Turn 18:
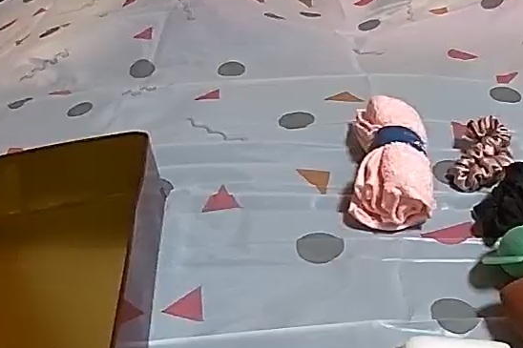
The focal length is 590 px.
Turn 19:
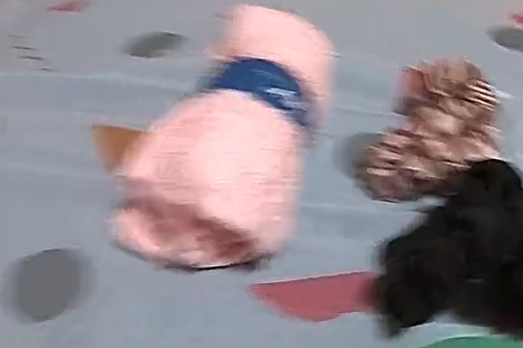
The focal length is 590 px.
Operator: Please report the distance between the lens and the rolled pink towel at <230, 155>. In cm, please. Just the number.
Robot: 17.0
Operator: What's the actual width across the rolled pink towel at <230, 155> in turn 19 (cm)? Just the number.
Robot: 5.1
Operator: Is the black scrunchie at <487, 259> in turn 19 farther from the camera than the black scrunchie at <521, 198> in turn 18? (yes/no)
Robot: no
